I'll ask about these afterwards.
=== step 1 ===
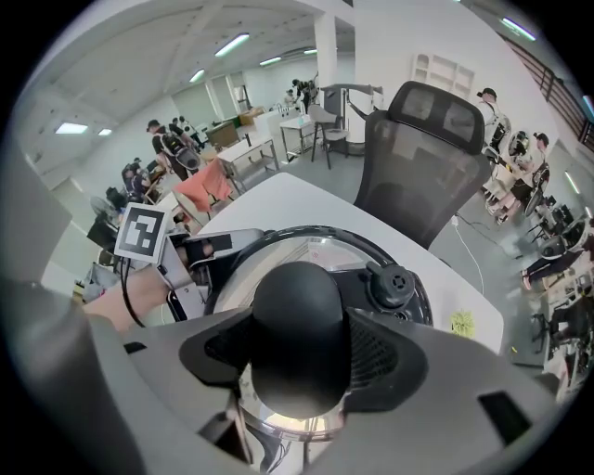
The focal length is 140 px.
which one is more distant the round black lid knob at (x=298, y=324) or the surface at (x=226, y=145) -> surface at (x=226, y=145)
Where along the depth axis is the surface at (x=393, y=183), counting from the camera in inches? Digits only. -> 20.7
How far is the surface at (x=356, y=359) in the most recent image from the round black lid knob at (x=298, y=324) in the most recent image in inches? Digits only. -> 2.0
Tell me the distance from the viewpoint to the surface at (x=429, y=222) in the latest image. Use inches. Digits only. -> 19.7
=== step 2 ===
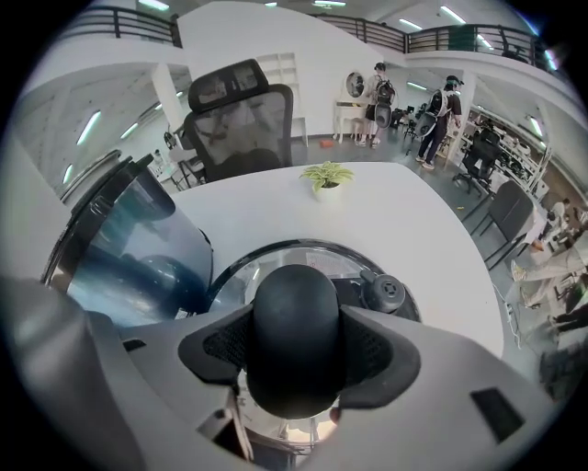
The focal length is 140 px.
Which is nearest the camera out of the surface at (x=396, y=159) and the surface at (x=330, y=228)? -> surface at (x=330, y=228)
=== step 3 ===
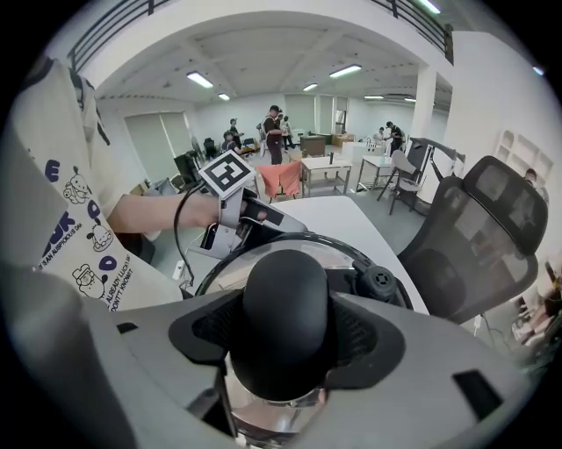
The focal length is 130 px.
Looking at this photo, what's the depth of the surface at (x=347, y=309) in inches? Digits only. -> 2.4
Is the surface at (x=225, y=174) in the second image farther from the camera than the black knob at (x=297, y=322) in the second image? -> Yes.
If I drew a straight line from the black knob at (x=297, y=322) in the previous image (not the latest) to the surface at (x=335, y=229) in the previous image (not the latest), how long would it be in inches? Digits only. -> 7.0
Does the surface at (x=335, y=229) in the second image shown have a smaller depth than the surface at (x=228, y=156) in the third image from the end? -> Yes.
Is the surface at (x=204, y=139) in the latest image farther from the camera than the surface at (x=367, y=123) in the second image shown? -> Yes.
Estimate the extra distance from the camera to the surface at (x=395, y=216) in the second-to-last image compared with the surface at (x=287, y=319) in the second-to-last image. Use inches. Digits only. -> 6.0
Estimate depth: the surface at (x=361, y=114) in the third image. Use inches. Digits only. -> 161.8
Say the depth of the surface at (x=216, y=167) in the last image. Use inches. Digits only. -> 6.6
